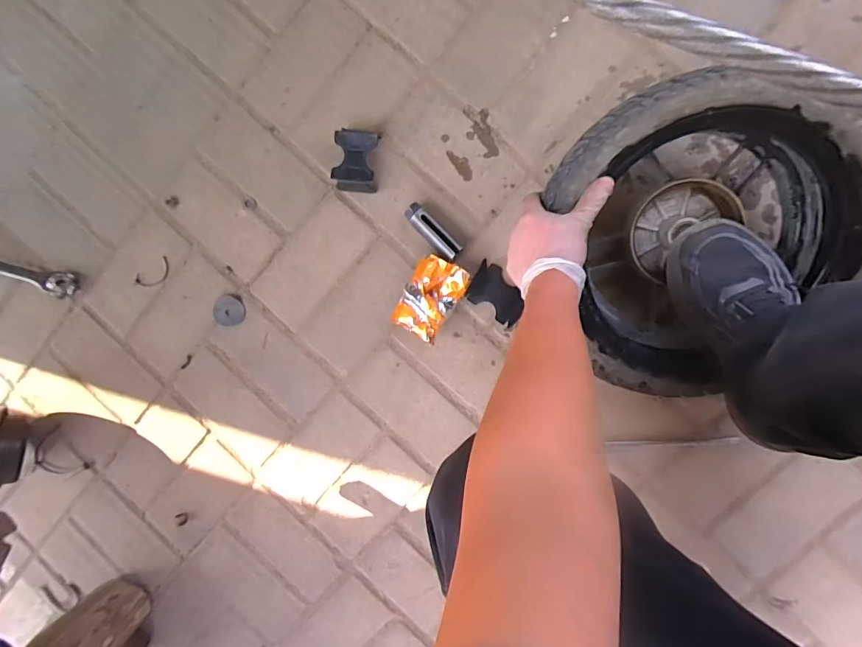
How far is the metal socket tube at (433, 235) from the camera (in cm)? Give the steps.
Opposite edges: (407, 208), (456, 258)
Actual size ≈ 9.5 cm
Size in pixels = √((456 − 407)² + (258 − 208)²) = 70 px
Focal length ≈ 430 px
Distance from the camera = focal length × actual size ÷ size in pixels = 430 × 9.5 ÷ 70 = 58.4 cm
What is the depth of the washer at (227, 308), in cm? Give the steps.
Opposite edges: (212, 310), (246, 310)
Actual size ≈ 5.1 cm
Size in pixels = 246 − 212 = 34 px
Distance from the camera = focal length × actual size ÷ size in pixels = 430 × 5.1 ÷ 34 = 64.5 cm
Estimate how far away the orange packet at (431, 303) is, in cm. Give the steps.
Opposite edges: (451, 262), (411, 333)
Actual size ≈ 10.9 cm
Size in pixels = √((451 − 411)² + (333 − 262)²) = 81 px
Distance from the camera = focal length × actual size ÷ size in pixels = 430 × 10.9 ÷ 81 = 57.9 cm
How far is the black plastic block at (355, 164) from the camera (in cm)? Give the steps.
Opposite edges: (355, 129), (355, 192)
Actual size ≈ 8.8 cm
Size in pixels = 192 − 129 = 63 px
Distance from the camera = focal length × actual size ÷ size in pixels = 430 × 8.8 ÷ 63 = 60.1 cm
